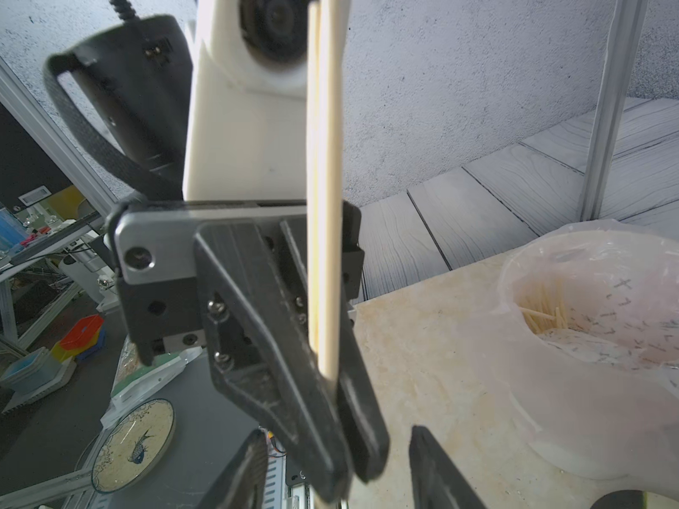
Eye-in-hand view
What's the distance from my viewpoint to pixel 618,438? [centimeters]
23.7 cm or so.
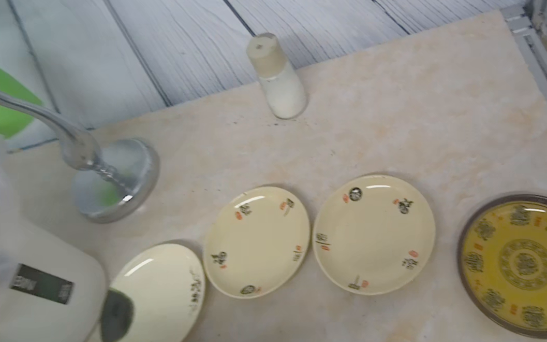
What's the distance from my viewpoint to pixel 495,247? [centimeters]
33.8 cm or so.
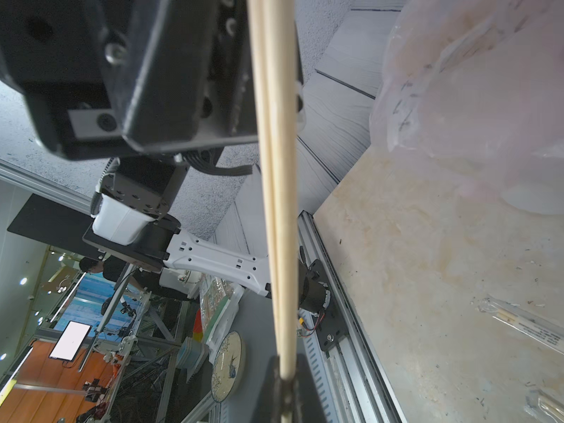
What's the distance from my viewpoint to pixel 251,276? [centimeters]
42.6 cm or so.
